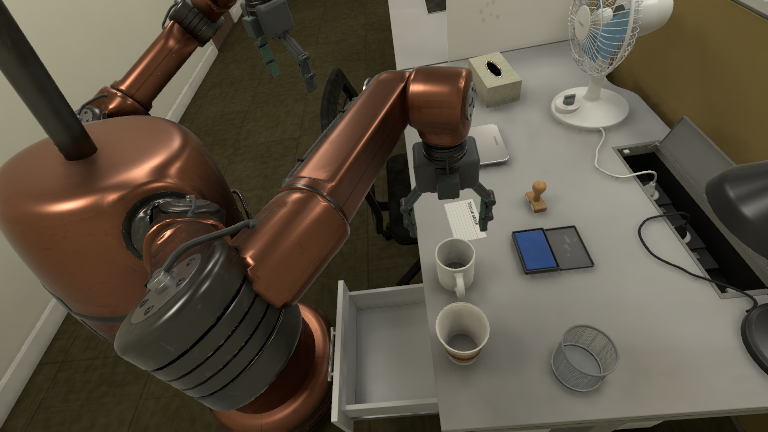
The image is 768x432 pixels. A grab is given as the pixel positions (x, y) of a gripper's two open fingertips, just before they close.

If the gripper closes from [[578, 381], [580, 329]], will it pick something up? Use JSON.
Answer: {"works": true}

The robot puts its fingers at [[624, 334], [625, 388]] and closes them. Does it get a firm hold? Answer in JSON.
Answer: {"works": false, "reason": "slips"}

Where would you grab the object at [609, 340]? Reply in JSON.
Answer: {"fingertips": [[559, 336], [612, 376]]}

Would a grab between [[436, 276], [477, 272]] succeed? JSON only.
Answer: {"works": true}

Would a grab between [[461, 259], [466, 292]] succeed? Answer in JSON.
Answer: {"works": false, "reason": "slips"}

